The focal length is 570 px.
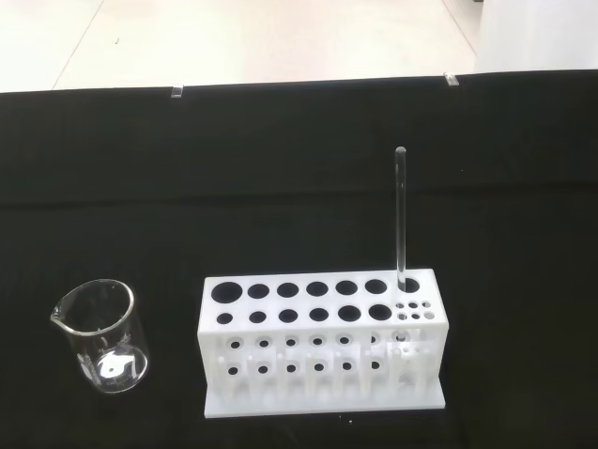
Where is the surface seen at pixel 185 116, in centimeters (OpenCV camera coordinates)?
(-18.9, -18.1, 95.8)

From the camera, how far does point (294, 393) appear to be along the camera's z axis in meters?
0.558

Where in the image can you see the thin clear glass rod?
(401, 216)

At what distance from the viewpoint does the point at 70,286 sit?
67.8cm

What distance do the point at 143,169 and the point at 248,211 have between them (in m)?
0.190

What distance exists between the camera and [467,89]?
100.0 centimetres

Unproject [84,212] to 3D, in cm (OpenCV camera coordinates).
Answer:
(-28.9, -1.6, 77.7)

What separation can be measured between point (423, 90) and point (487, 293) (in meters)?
0.471

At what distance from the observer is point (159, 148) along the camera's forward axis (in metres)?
0.888

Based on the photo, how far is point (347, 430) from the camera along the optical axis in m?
0.533

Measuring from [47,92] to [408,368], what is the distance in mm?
817

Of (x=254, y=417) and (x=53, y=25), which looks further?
(x=53, y=25)

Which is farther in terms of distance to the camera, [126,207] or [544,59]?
[544,59]

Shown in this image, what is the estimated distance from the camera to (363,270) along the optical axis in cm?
68.2

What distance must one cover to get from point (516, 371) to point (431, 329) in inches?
4.84

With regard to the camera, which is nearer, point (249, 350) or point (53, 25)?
point (249, 350)

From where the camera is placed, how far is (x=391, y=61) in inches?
105.18

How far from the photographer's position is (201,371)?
58.7 centimetres
